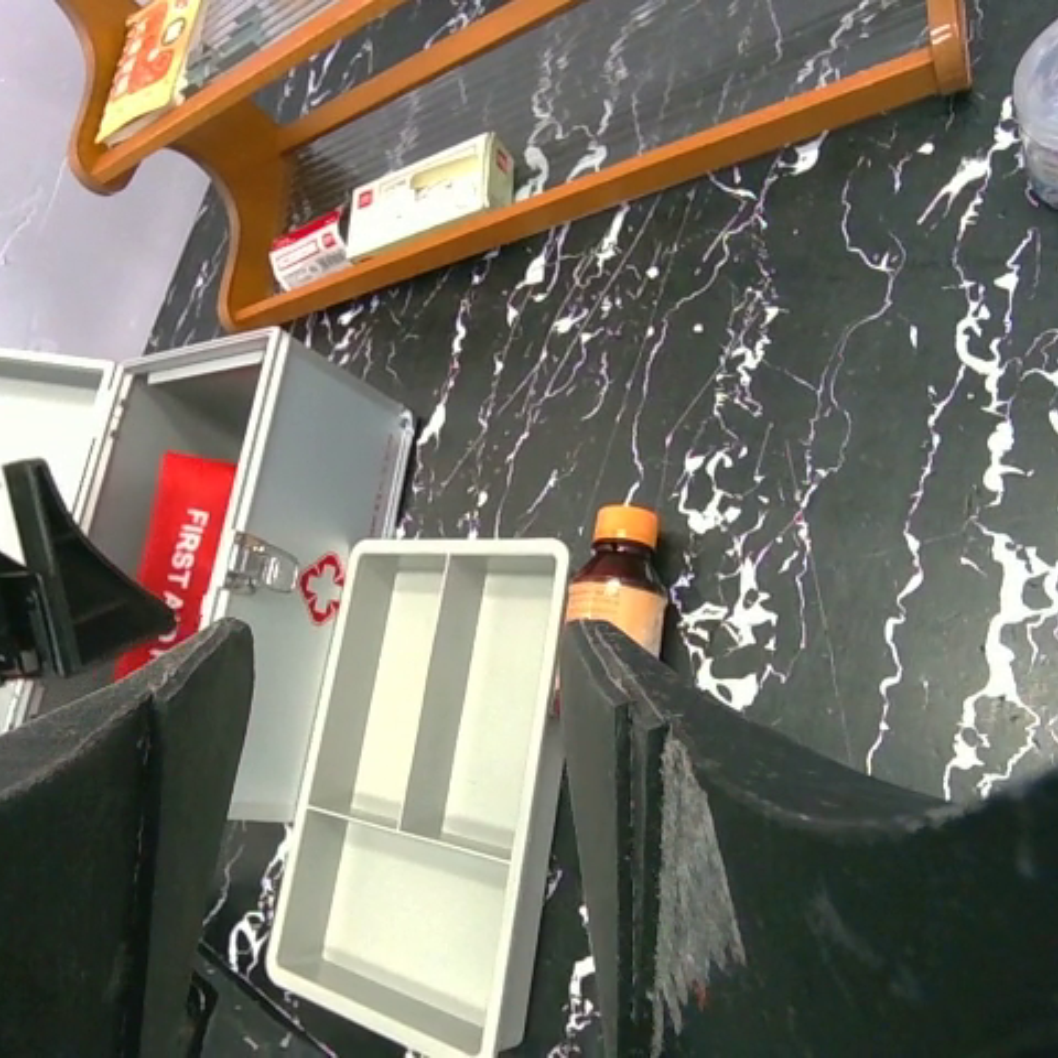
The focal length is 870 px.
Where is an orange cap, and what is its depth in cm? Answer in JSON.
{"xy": [618, 523], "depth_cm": 39.3}
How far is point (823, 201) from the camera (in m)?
0.416
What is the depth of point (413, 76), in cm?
63.1
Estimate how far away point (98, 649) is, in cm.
40.7
